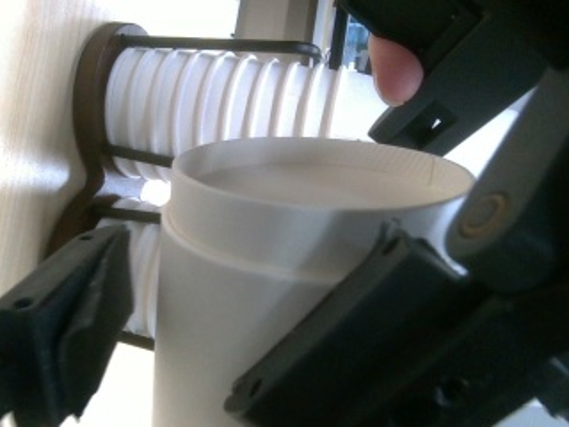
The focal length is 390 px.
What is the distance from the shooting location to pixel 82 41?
19.8 cm

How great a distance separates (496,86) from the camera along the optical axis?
0.109 meters

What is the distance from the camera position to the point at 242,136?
20.7 cm

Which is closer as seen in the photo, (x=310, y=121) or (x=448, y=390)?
(x=448, y=390)

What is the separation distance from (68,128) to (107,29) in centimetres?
5.8

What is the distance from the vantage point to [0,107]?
5.97 inches

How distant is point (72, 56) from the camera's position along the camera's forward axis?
0.627ft

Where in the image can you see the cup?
(310, 187)

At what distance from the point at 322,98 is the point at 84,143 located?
0.133 m

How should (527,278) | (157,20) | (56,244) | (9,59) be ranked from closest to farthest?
(527,278) → (9,59) → (56,244) → (157,20)

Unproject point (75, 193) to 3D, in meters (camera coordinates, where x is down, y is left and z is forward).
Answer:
(-0.012, 0.120, 0.214)

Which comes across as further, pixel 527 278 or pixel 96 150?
pixel 96 150

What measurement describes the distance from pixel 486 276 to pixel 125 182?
229 millimetres

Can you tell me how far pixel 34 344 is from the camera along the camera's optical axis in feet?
0.197

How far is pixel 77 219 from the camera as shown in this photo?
199 mm

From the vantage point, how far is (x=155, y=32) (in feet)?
0.916

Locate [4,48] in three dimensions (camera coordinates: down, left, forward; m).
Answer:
(-0.067, 0.114, 0.149)

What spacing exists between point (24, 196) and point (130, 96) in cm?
7.4
